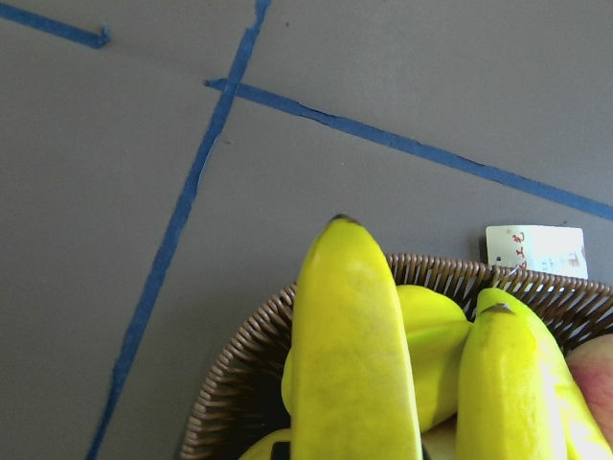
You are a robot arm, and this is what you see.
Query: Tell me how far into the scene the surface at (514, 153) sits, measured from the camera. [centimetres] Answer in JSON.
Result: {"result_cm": 30.7}
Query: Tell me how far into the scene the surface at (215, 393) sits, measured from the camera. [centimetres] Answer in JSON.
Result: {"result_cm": 22.3}
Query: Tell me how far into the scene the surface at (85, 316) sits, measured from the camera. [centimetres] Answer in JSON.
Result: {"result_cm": 26.6}
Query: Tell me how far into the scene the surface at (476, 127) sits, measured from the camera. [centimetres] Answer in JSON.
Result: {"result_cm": 30.8}
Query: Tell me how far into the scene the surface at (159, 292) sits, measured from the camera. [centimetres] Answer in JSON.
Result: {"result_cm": 27.1}
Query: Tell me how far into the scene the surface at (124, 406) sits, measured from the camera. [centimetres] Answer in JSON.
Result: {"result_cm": 25.8}
